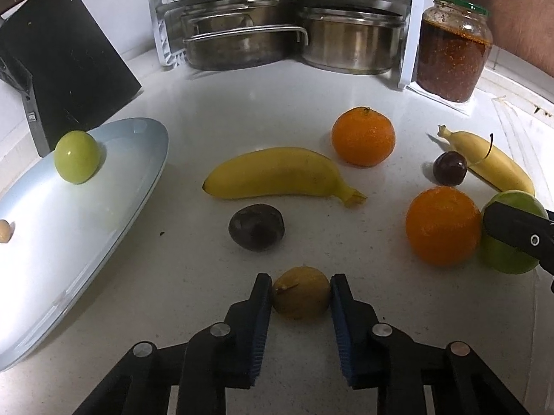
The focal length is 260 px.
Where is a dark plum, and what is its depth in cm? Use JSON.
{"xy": [256, 226], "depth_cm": 13.0}
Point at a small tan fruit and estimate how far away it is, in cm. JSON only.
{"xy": [300, 292], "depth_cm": 10.8}
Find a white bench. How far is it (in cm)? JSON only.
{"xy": [261, 105], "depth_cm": 25.9}
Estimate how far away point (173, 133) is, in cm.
23.0
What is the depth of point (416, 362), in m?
0.060
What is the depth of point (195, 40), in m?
0.253
